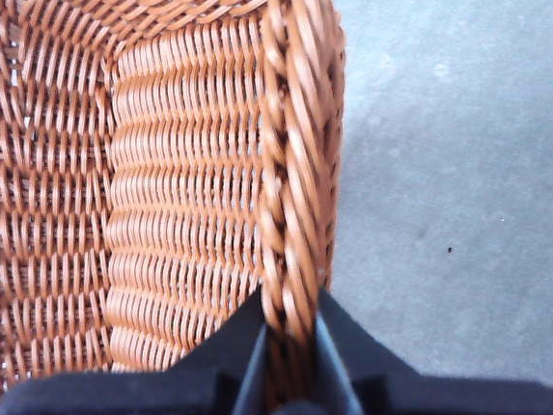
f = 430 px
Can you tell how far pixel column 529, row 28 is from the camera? ~37.6 centimetres
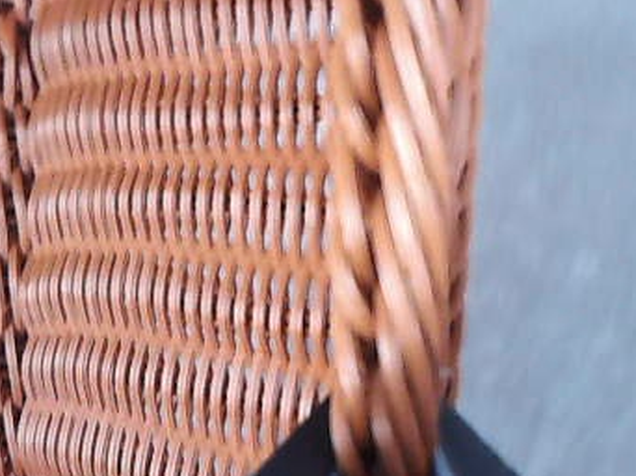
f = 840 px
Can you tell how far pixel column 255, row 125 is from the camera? ~19.3 centimetres
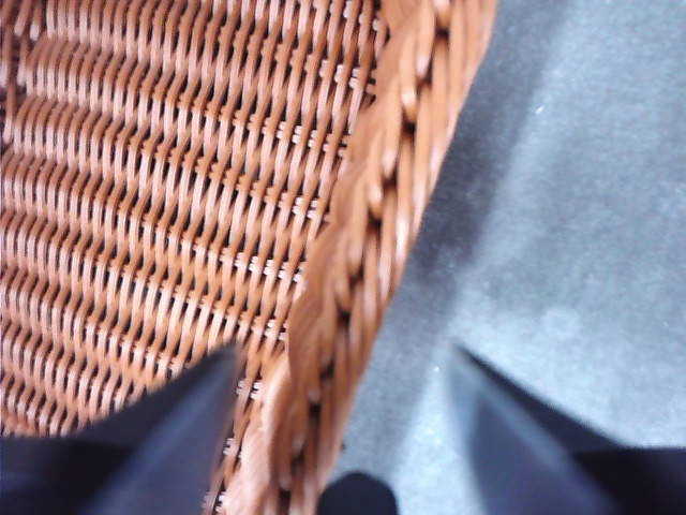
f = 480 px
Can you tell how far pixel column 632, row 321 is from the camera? ~14.3 centimetres
